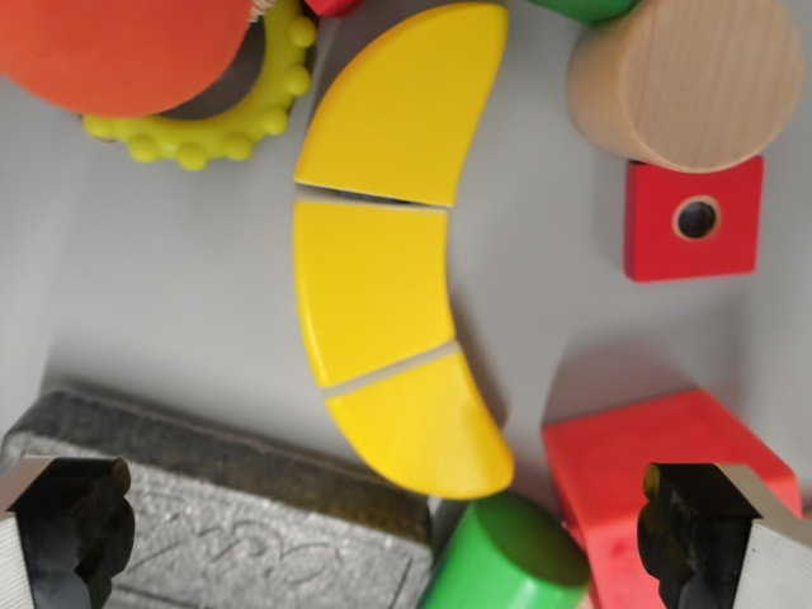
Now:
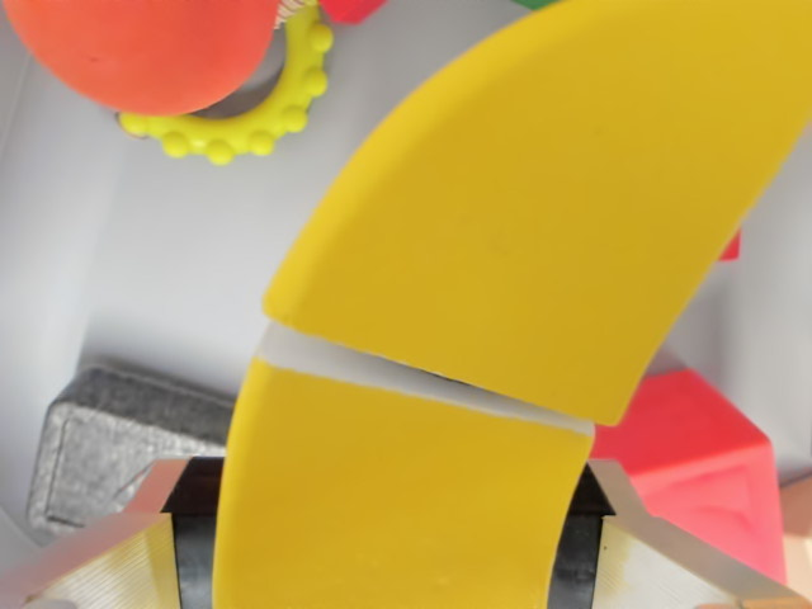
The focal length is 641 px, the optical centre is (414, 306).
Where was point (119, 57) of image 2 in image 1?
[70, 47]
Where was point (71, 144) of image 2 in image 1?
[30, 148]
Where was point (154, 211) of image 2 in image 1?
[121, 221]
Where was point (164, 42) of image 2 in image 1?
[121, 30]
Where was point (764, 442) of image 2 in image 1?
[789, 476]
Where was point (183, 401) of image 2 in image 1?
[154, 428]
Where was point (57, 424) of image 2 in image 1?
[13, 455]
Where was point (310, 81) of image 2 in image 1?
[291, 79]
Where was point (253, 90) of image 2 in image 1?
[229, 90]
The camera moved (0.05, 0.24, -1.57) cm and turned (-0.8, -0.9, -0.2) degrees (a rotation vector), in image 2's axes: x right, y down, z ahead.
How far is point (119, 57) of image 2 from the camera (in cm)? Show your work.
Match in image 1: (70, 47)
Lens distortion: small
Without the rotation = (70, 47) rotated by (0.8, 0.9, 0.2) degrees = (82, 38)
Parallax in x = 82 - 119 = -37 px
Pixels from centre = 82 - 414 = -332 px
Depth = (focal length * move right - pixels from centre * move ahead) / parallax = (641 * 0.05 - (-332) * (-1.57)) / (-37) = (32.05 - 521.24) / (-37) = -489.19 / (-37) = 13.2 cm
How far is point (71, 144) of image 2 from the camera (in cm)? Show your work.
Match in image 1: (30, 148)
Lens distortion: small
Without the rotation = (30, 148) rotated by (0.8, 0.9, 0.2) degrees = (43, 139)
Parallax in x = 43 - 71 = -28 px
Pixels from centre = 43 - 414 = -371 px
Depth = (focal length * move right - pixels from centre * move ahead) / parallax = (641 * 0.05 - (-371) * (-1.57)) / (-28) = (32.05 - 582.47) / (-28) = -550.42 / (-28) = 19.7 cm
